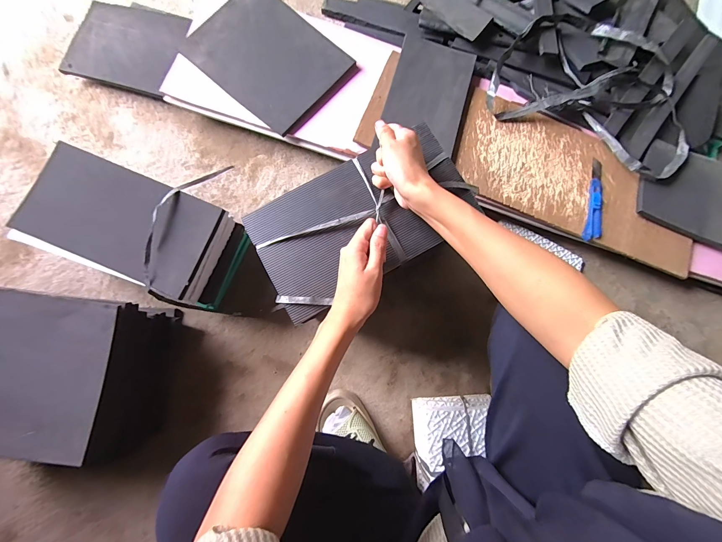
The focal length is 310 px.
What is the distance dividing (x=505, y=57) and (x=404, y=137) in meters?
0.446

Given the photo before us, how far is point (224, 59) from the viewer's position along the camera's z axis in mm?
625

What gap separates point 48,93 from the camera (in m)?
0.684

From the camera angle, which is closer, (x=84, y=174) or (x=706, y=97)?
(x=84, y=174)

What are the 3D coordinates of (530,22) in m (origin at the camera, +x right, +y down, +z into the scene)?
(0.342, -0.504, 0.627)

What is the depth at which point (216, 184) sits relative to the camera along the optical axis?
662mm

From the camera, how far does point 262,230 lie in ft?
1.319

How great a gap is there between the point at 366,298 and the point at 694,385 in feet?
0.787

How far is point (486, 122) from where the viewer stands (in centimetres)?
63.3

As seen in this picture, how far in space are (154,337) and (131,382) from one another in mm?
76

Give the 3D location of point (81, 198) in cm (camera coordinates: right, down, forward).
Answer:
(-41.0, -10.6, 45.6)

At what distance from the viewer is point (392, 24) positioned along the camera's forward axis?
2.240ft

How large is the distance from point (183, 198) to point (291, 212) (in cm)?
20.9

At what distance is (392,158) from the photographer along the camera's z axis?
35.1 cm

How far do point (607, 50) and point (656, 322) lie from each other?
1.875 ft

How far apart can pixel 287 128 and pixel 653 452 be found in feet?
2.162

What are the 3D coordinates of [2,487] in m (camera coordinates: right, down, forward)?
(-0.632, 0.381, 0.545)

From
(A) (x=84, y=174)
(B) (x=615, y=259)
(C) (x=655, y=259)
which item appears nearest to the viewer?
(A) (x=84, y=174)

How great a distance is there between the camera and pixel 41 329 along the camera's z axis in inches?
17.29

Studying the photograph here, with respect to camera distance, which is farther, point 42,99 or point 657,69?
point 42,99

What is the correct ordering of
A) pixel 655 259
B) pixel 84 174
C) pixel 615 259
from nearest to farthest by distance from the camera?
1. pixel 84 174
2. pixel 655 259
3. pixel 615 259

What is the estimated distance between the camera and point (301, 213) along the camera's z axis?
0.411 metres

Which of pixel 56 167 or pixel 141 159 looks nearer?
pixel 56 167
